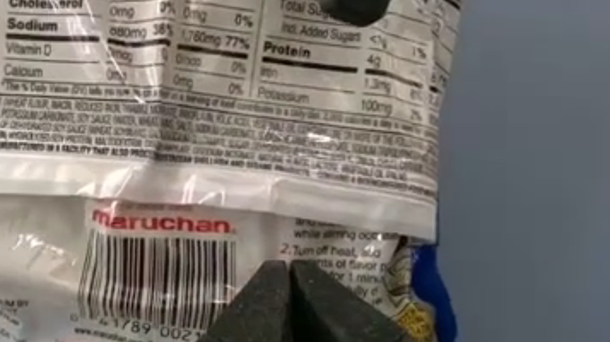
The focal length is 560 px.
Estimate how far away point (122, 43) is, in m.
0.096
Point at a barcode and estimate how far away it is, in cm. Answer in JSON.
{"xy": [156, 279], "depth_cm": 9.6}
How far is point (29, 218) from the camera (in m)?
0.095
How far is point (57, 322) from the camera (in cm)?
9.8
